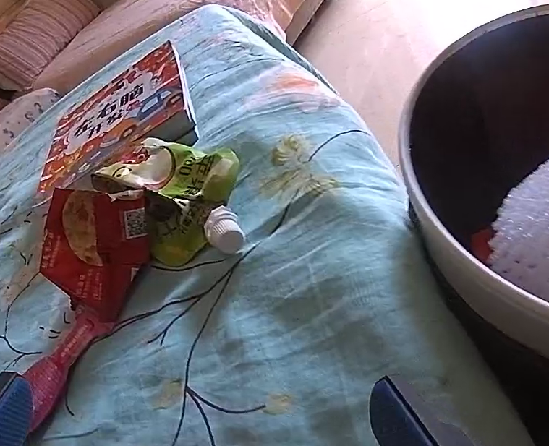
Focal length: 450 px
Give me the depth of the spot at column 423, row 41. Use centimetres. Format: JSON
{"result_cm": 122.9}
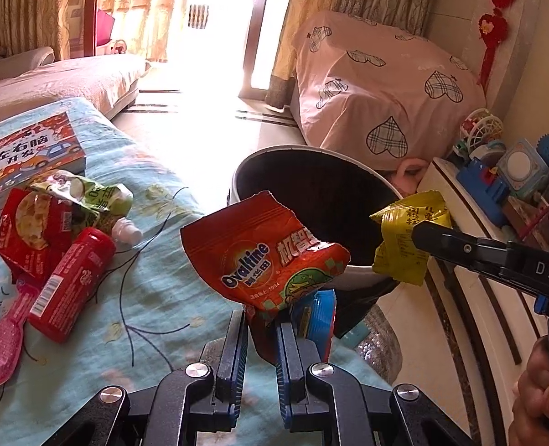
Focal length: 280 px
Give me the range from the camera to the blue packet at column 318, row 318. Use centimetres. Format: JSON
{"result_cm": 12.7}
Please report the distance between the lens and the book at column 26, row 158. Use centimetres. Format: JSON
{"result_cm": 23.9}
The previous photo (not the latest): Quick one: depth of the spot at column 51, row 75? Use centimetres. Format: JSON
{"result_cm": 170.2}
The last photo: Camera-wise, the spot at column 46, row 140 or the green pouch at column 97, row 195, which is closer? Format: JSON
{"result": "green pouch at column 97, row 195"}
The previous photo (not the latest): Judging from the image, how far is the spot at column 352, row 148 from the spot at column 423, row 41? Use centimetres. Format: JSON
{"result_cm": 118.7}
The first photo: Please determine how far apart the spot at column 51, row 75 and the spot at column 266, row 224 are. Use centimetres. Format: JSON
{"result_cm": 187.5}
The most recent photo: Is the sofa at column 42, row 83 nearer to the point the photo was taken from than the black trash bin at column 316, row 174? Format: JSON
{"result": false}
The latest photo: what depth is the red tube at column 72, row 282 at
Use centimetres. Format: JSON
{"result_cm": 15.4}
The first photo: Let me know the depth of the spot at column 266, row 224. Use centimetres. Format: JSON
{"result_cm": 22.9}
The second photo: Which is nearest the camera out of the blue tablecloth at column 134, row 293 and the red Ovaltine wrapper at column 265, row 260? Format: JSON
{"result": "red Ovaltine wrapper"}
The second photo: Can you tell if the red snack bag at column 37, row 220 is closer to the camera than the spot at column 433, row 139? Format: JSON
{"result": true}
